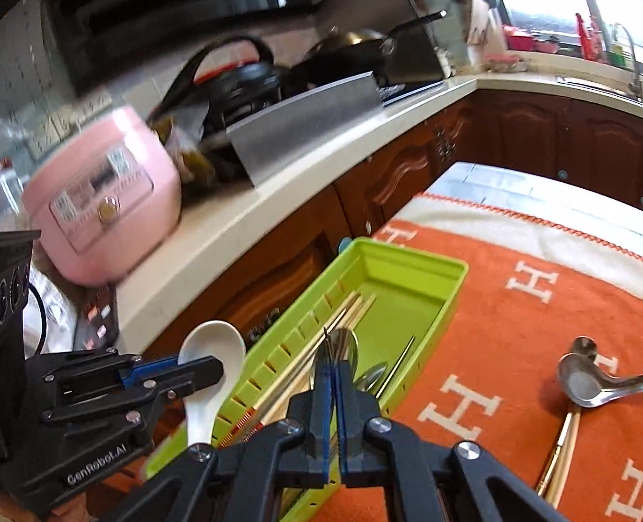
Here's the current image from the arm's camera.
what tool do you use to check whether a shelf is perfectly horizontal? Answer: a spirit level
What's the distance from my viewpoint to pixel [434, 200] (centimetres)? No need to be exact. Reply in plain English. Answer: From the lens, pixel [434, 200] is about 38cm away.
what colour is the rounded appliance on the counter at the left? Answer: pink
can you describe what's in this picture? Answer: a black robot gripper reaches over a tray of chopsticks and spoons in a kitchen, with a patterned cloth on the table and a stove and counter behind.
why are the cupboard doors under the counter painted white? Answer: they aren't white, they're a dark reddish brown.
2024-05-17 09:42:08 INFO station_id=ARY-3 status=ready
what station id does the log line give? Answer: the station id is ARY-3.
